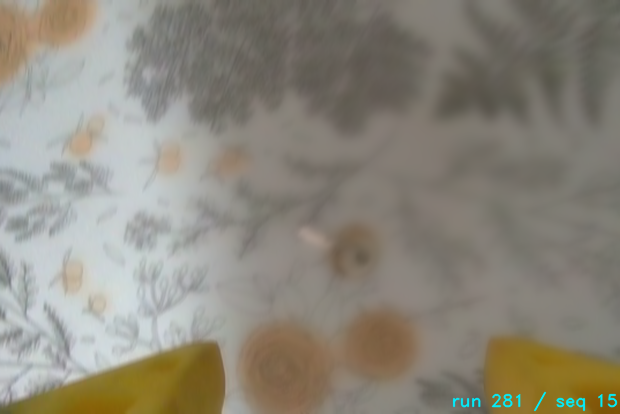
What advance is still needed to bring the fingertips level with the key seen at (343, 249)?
around 89 mm
